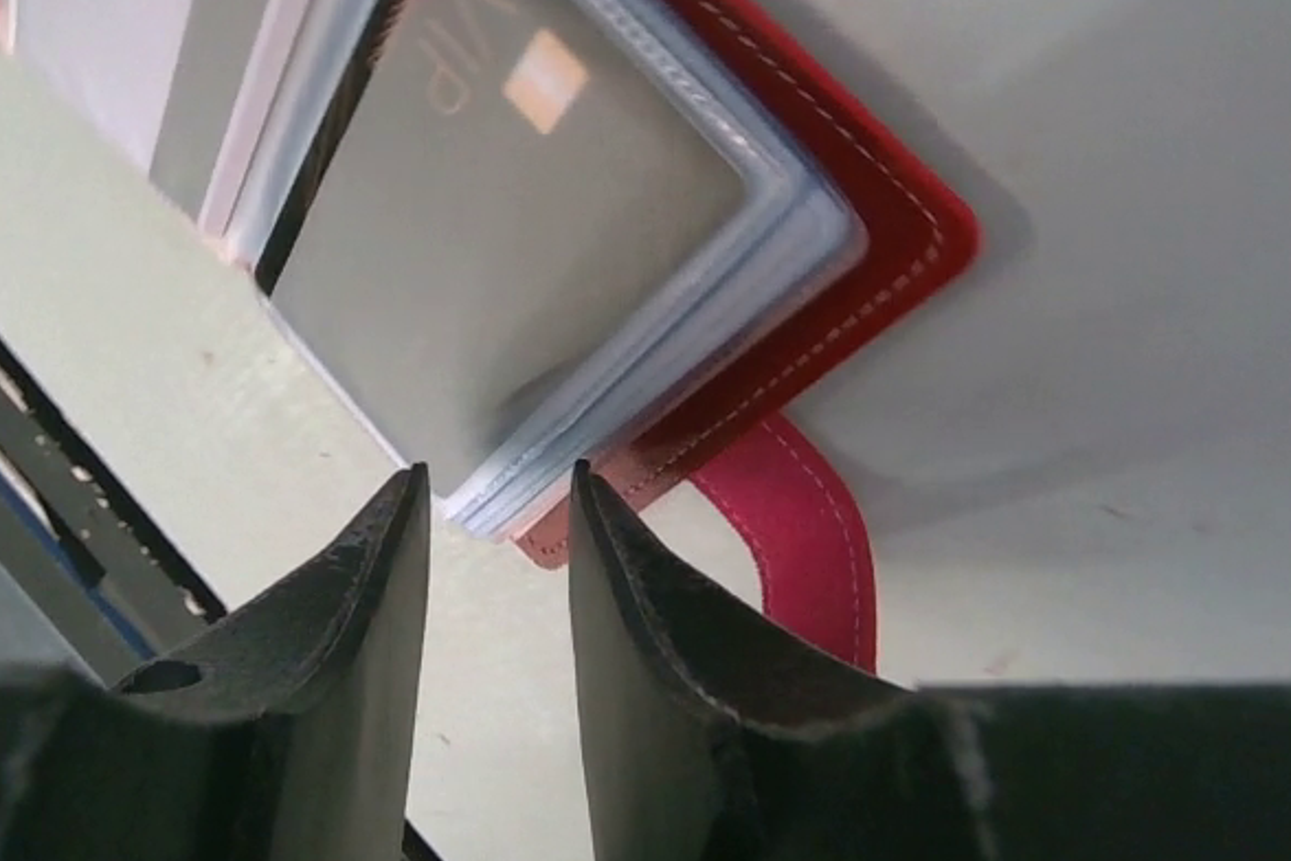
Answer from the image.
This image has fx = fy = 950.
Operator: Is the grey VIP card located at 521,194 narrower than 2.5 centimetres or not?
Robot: no
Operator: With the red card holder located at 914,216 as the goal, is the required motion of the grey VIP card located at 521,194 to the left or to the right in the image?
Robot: right
